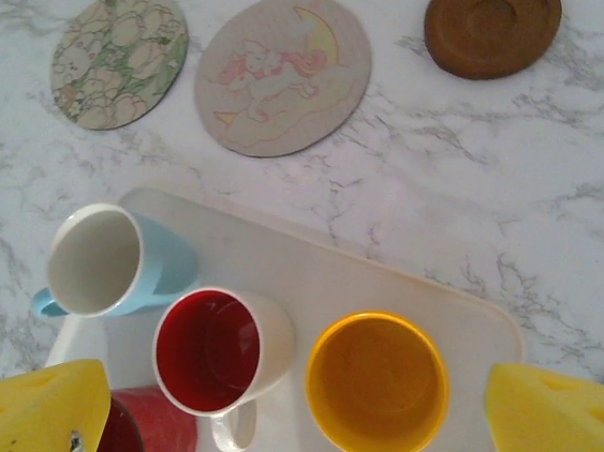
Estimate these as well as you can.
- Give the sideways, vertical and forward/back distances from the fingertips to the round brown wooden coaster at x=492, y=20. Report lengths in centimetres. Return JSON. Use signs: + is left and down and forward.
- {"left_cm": -16.9, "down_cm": -7.8, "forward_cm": 33.5}
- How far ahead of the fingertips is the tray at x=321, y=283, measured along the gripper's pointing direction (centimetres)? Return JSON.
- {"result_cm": 23.1}
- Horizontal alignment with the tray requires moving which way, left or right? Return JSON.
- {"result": "right"}
